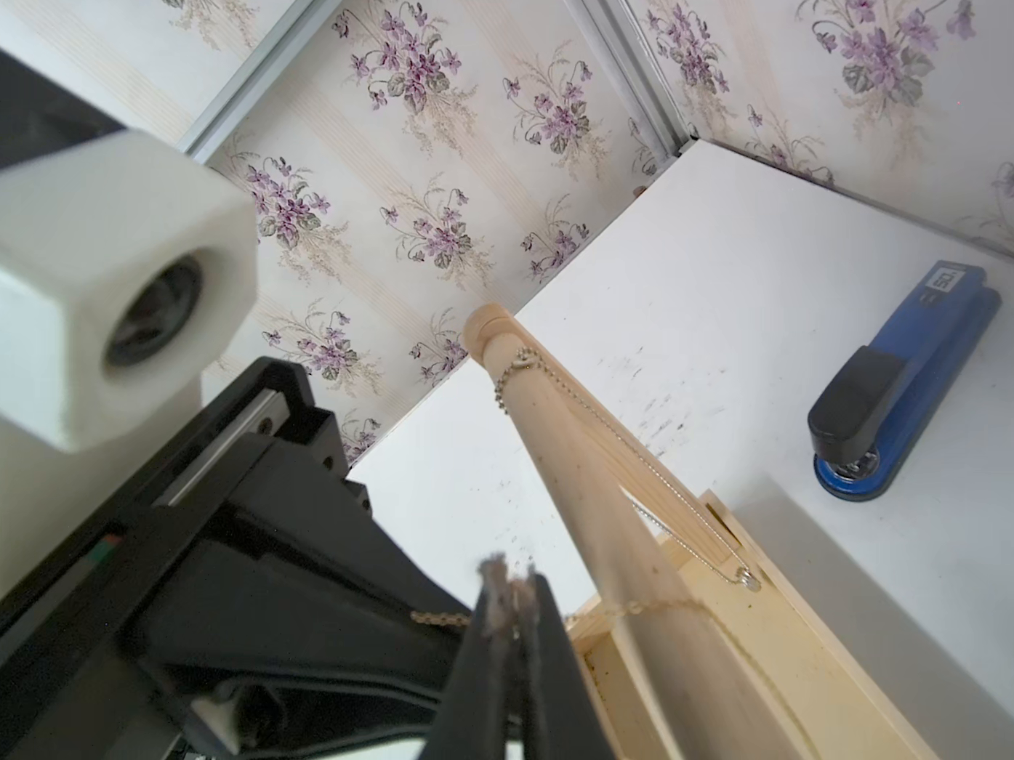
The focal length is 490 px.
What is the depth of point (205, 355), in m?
0.08
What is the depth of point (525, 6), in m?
0.57
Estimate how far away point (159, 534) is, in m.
0.10
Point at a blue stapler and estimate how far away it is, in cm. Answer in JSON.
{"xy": [870, 414], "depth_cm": 27.2}
